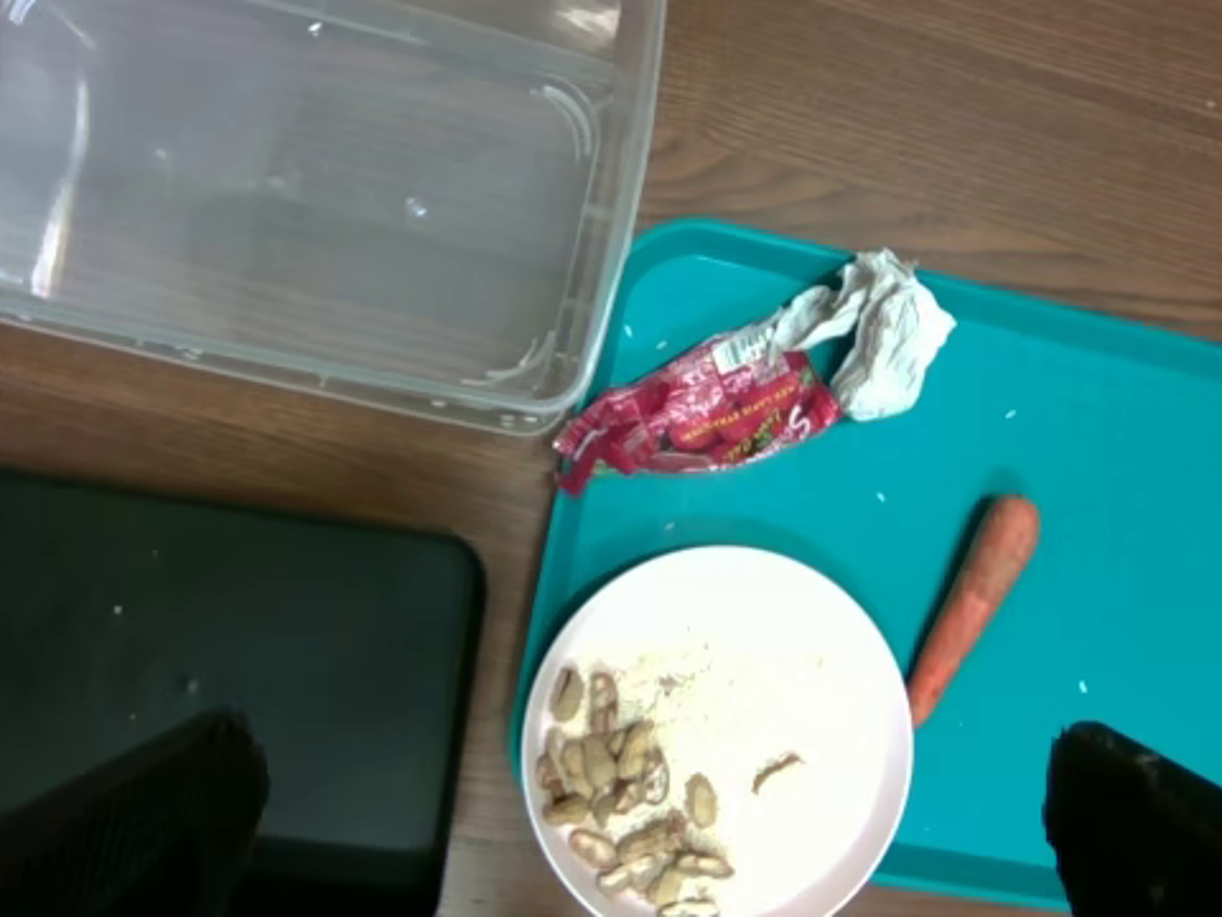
**Question:** In an unmirrored copy of the camera image, which side of the red wrapper would the carrot appear on: left or right?
**Answer:** right

**Question:** If a robot sorting these two by position mixed up its rule and ordered them right-to-left instead of left-to-right, which comes first, the carrot or the red wrapper?
**Answer:** the carrot

